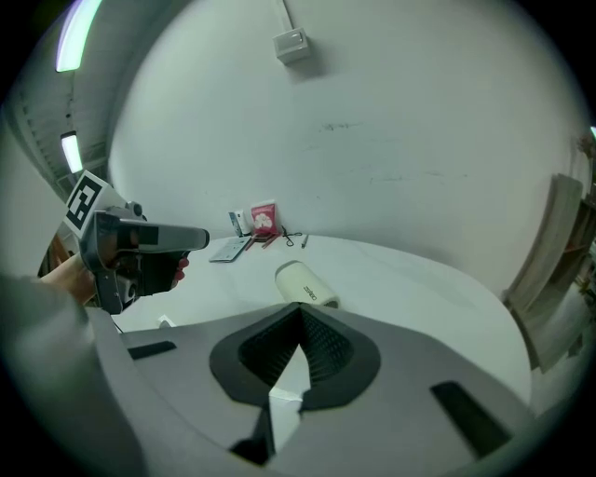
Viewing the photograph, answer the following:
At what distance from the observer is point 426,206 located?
0.317 m

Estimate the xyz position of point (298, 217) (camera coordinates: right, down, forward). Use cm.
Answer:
(-0.4, -6.2, 46.8)

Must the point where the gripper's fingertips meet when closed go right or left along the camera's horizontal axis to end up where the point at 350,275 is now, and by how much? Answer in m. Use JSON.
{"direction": "right", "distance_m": 0.118}

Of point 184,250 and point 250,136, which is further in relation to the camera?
point 250,136

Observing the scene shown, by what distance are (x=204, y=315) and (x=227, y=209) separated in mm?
424

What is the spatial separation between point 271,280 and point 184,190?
0.676 m

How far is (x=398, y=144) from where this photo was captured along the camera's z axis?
0.277 meters

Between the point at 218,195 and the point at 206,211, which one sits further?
the point at 206,211

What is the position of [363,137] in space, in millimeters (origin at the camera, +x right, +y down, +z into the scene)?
(162, -250, 297)

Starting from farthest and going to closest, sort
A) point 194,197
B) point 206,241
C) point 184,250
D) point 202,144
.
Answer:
1. point 194,197
2. point 202,144
3. point 206,241
4. point 184,250

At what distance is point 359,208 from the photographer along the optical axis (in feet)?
1.272

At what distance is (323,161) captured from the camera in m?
0.359

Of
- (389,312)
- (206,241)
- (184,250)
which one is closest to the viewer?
(184,250)

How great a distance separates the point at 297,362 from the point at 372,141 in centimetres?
48.0

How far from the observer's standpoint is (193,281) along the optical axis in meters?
0.359

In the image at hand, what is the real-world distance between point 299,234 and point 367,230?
0.735 feet

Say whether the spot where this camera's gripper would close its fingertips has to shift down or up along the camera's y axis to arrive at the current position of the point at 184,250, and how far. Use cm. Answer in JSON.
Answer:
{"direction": "up", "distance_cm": 3.9}

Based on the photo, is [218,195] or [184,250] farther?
[218,195]

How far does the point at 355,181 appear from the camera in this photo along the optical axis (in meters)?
0.359

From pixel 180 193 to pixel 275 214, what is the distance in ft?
1.933

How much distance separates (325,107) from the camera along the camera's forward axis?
0.936 feet

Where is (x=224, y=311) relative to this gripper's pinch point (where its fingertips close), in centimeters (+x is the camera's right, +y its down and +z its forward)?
(-15.2, 10.8, 15.2)

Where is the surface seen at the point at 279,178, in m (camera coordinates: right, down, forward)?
(-0.062, -0.182, 0.423)

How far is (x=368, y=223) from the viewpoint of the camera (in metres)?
0.399

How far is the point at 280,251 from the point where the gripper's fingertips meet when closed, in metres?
0.322

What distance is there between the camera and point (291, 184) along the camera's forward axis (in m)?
0.422

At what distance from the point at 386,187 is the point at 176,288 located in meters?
0.685
